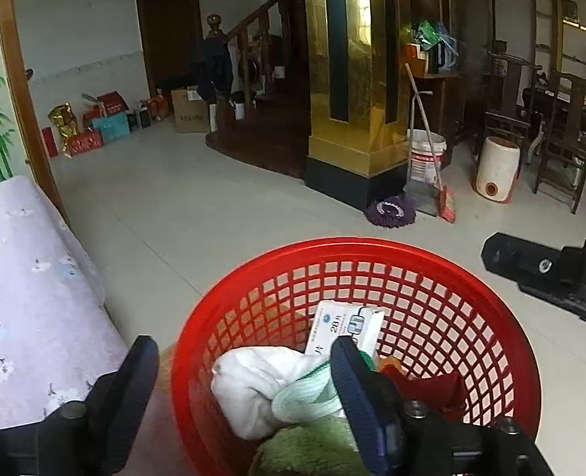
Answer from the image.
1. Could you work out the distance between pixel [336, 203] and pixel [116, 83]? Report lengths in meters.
The straight-line distance between pixel [336, 203] and pixel [116, 83] is 3.54 metres.
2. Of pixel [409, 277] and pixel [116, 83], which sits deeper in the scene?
Comparing pixel [409, 277] with pixel [116, 83], the object at greater depth is pixel [116, 83].
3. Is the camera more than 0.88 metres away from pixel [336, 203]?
yes
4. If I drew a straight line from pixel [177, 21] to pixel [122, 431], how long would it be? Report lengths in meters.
The estimated distance from pixel [122, 431] to pixel [177, 21] is 5.17 metres.
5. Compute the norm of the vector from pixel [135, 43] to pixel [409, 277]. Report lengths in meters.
In the real scene, pixel [135, 43] and pixel [409, 277] are separated by 4.79 metres, point to point.
